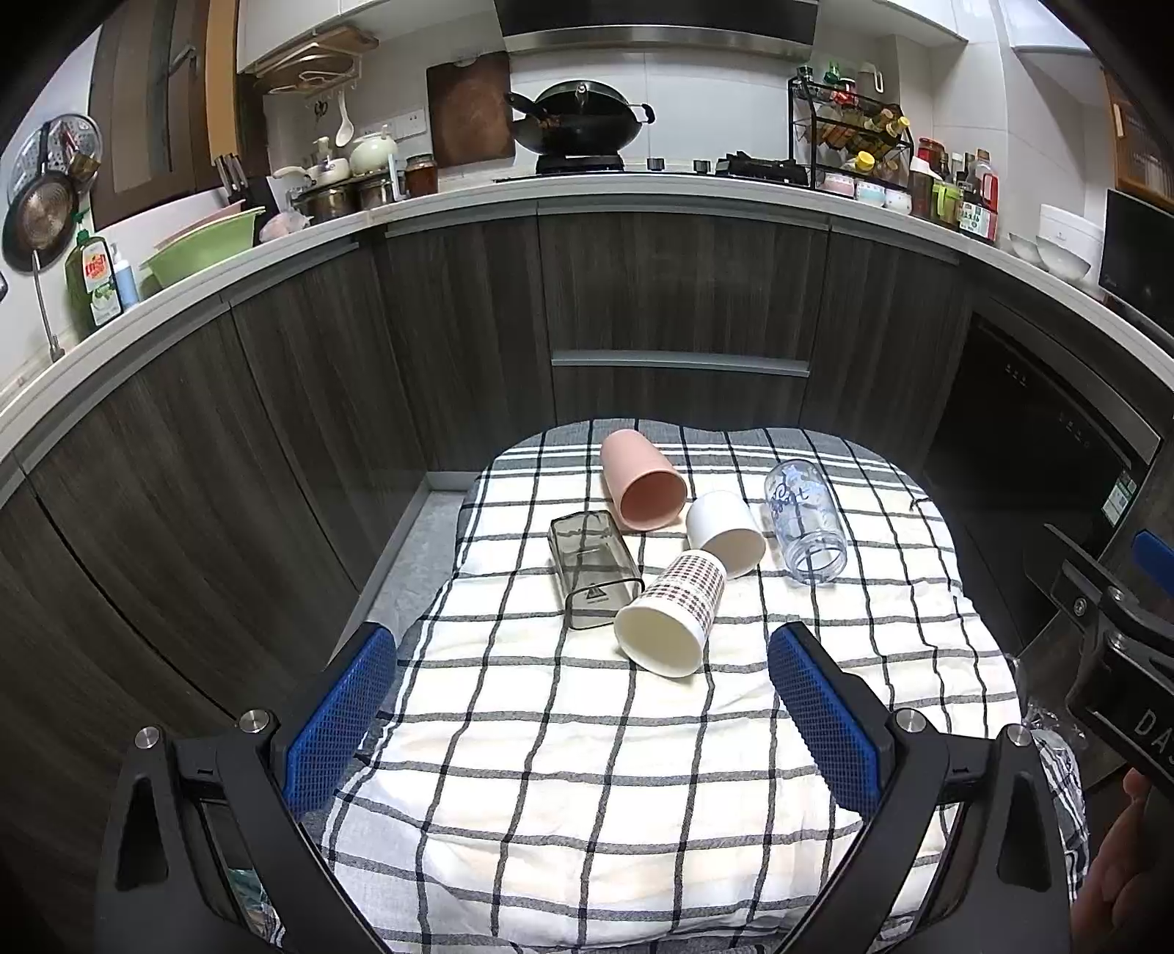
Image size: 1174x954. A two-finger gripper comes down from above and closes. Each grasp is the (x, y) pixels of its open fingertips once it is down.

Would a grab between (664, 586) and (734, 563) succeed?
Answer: No

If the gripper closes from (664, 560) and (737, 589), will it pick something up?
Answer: Yes

